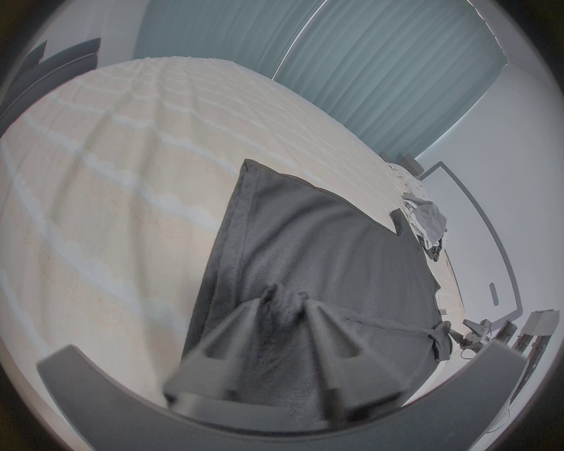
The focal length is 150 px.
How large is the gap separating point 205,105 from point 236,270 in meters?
0.29

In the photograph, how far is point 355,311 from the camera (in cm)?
13.8

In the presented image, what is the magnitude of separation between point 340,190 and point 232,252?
0.24 metres

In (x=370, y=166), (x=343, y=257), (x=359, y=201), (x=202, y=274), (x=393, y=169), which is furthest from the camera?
(x=393, y=169)

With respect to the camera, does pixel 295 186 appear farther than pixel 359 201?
No

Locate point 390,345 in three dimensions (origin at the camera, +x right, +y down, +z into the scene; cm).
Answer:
(13.4, 14.7, 13.1)

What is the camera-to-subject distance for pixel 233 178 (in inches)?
6.21

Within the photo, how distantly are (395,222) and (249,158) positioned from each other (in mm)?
409

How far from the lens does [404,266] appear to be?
0.26 metres

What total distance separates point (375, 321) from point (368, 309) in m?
0.02

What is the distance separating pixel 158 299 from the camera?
74 millimetres

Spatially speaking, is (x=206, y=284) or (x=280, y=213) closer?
(x=206, y=284)

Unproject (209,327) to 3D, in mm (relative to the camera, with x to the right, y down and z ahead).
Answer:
(-45, 63, 79)

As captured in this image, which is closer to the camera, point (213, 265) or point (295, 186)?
point (213, 265)

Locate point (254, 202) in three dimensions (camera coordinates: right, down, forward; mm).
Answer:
(-27, -23, 149)

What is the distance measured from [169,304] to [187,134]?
0.19 meters

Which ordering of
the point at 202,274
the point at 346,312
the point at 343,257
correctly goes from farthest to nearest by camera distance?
the point at 343,257 > the point at 346,312 > the point at 202,274

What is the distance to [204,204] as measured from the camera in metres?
0.12

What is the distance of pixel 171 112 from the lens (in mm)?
159

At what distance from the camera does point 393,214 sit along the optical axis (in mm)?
378

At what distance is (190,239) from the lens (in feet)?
0.34

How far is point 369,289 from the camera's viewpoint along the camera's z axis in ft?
0.55
